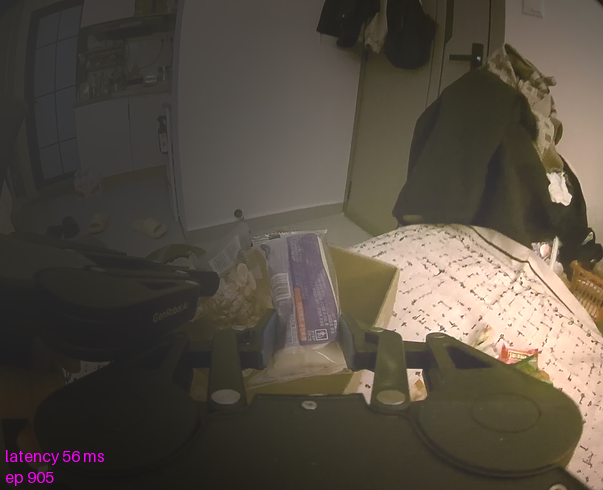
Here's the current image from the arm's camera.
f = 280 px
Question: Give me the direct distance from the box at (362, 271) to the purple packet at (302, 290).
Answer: 0.17 m

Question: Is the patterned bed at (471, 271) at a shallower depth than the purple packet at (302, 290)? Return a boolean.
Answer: false

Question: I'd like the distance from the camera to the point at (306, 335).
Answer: 0.13 m

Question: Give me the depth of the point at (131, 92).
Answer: 1.68 m

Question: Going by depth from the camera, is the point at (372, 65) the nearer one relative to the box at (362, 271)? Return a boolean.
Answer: false

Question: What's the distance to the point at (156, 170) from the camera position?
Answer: 2.09 m

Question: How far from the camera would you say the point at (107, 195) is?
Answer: 1.73 m

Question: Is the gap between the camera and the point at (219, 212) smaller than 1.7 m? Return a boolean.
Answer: true

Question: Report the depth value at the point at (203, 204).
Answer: 1.26 m

